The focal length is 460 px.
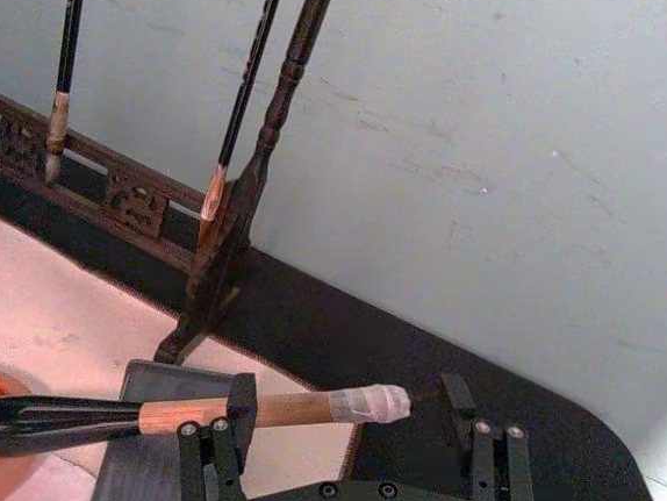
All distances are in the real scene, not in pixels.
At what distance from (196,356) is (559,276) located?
0.325 meters

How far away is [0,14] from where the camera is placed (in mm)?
475

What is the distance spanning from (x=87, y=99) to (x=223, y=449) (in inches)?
18.89

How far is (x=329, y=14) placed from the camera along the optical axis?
392 mm

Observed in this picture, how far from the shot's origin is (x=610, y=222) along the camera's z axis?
0.395 m

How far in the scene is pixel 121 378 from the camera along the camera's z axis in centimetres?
28.8

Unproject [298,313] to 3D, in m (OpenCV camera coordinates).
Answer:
(-0.032, 0.057, 0.418)

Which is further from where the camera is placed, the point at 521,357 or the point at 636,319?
the point at 521,357

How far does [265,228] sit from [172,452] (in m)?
0.295

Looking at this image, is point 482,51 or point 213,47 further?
point 213,47

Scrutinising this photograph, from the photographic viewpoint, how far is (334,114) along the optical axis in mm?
423

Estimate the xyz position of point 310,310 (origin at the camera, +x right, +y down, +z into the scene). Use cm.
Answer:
(-2.1, 5.6, 42.6)

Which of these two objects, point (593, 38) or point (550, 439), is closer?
point (593, 38)

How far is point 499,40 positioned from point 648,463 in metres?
0.439

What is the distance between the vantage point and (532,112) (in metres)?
0.379

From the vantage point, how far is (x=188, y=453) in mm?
127

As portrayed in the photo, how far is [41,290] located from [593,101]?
1.455 ft

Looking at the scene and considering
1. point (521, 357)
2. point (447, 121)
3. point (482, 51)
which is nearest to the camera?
point (482, 51)

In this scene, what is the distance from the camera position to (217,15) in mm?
416

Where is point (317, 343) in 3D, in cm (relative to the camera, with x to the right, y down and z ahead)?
(-1.3, 7.9, 39.0)

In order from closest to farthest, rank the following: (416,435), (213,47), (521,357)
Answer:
(416,435) < (213,47) < (521,357)

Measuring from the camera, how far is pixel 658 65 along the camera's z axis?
0.345 metres

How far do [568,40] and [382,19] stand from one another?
0.485ft
